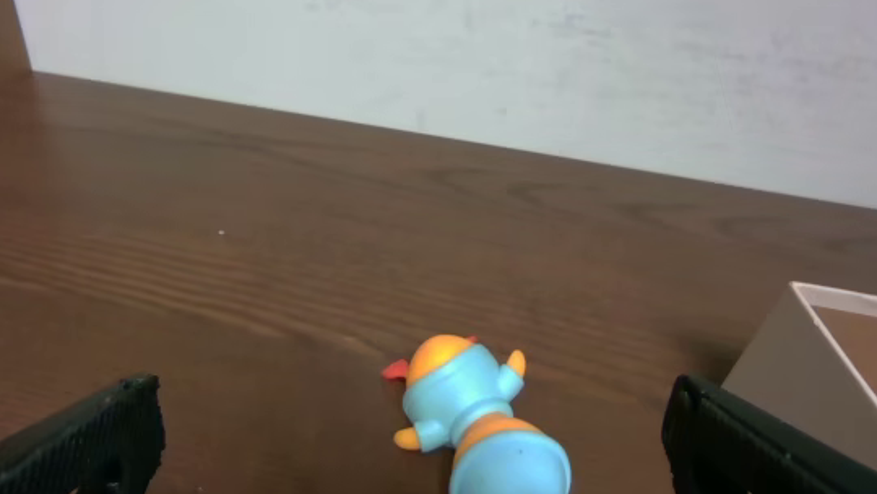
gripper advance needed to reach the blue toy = 3.1 in
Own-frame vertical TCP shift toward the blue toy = Down
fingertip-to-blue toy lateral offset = Right: 1.7 in
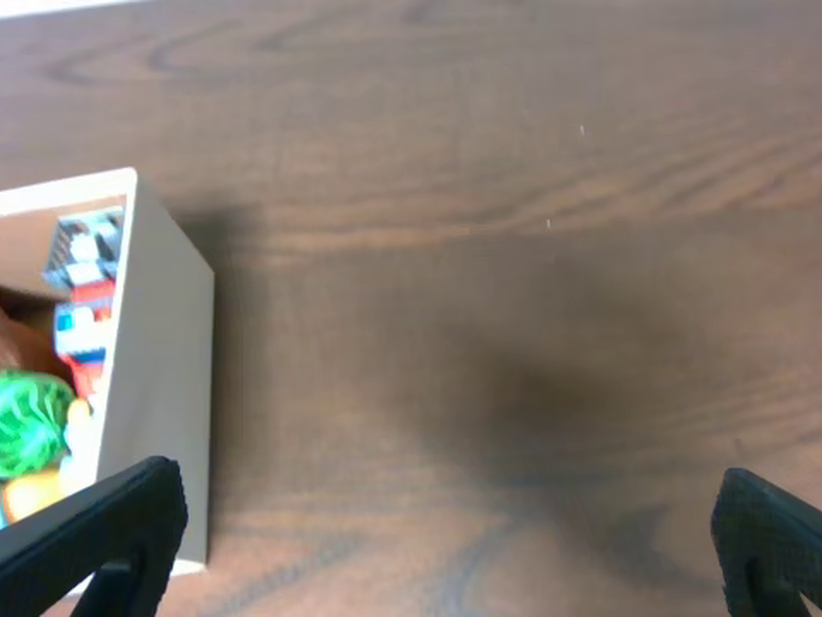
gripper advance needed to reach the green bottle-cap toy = 5.5 in
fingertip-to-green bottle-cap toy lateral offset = Left: 8.0 in
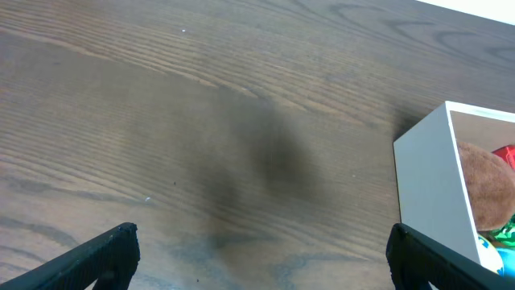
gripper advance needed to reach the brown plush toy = 6.2 in
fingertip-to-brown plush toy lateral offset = Right: 9.4 in
